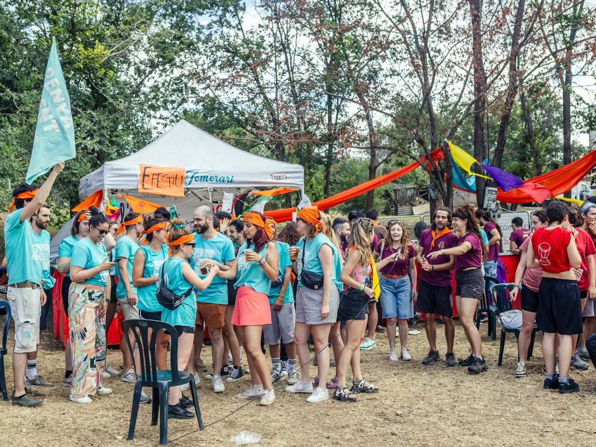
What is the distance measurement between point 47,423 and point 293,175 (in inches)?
268

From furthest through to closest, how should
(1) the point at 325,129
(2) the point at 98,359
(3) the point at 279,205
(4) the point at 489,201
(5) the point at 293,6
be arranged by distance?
1. (3) the point at 279,205
2. (1) the point at 325,129
3. (5) the point at 293,6
4. (4) the point at 489,201
5. (2) the point at 98,359

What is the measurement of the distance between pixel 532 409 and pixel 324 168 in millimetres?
15729

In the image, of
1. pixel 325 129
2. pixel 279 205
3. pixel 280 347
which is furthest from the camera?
pixel 279 205

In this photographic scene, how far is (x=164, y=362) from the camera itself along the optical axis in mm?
5117

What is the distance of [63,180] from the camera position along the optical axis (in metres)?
13.3

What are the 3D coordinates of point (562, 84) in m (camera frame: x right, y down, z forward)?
(5.91, -3.10, 13.53)

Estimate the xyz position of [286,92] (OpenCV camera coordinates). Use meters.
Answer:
(-0.31, -3.45, 15.73)

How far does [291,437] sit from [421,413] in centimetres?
131

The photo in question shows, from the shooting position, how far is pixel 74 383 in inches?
217

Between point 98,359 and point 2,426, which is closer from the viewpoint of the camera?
point 2,426

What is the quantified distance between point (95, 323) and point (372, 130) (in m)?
10.0

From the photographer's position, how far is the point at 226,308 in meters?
6.19

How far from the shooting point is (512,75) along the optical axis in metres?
11.8

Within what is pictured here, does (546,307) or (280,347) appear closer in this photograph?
(546,307)

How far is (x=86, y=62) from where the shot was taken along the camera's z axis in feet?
44.7

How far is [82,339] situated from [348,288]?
2505 millimetres

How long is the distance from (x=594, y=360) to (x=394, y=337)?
230cm

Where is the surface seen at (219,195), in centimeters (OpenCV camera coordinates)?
(-187, -66, 1408)

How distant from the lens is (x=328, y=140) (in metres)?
16.2

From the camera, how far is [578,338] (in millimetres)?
7147

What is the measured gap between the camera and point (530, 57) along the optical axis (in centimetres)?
1170

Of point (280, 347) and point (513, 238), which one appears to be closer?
point (280, 347)
